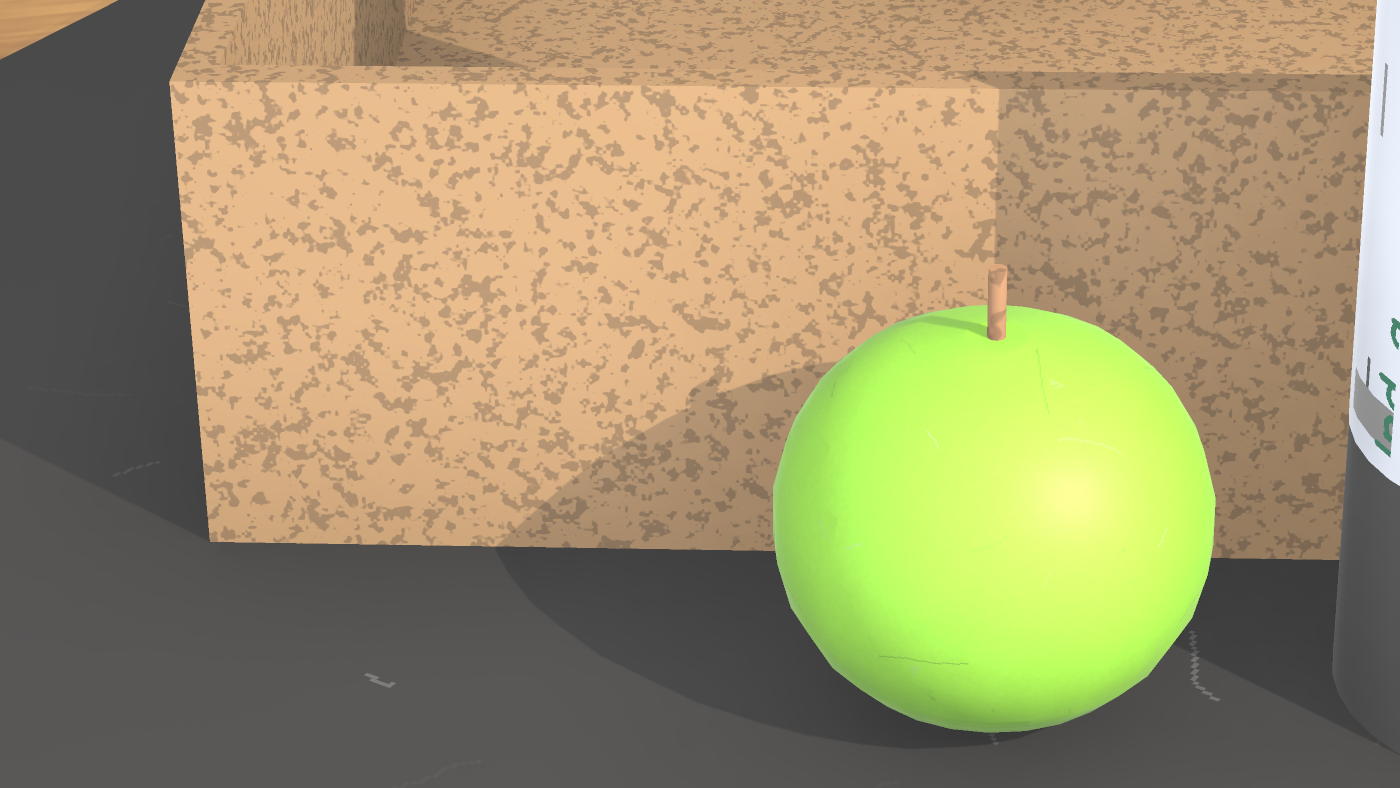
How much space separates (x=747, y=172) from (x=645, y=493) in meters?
0.055

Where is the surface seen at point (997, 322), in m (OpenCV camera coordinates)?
(0.039, -0.009, 0.524)

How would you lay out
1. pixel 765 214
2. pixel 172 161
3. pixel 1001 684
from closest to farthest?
pixel 1001 684, pixel 765 214, pixel 172 161

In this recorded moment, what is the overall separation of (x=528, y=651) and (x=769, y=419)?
49mm

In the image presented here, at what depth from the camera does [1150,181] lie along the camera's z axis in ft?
1.819

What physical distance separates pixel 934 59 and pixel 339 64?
12.4cm

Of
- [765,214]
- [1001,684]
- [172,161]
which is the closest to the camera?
[1001,684]

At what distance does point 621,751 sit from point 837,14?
0.827 feet

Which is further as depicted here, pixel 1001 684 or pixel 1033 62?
pixel 1033 62

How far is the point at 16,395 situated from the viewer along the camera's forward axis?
634 millimetres

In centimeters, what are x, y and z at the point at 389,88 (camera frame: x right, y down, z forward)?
(-4.4, -4.3, 55.5)

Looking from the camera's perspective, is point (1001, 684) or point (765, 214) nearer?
point (1001, 684)

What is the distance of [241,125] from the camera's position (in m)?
0.559

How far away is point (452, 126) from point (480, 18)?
20.5 cm

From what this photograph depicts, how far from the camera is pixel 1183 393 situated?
570 millimetres

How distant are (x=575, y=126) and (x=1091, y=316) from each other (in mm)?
79

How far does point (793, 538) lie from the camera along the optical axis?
1.730 ft

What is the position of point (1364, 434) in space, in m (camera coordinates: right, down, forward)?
(0.088, 0.005, 0.527)

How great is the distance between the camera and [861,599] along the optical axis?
51.9cm

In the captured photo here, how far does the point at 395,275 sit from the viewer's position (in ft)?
1.866

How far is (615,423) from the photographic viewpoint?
578mm

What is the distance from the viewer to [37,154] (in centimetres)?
71.5

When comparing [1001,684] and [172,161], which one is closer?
[1001,684]
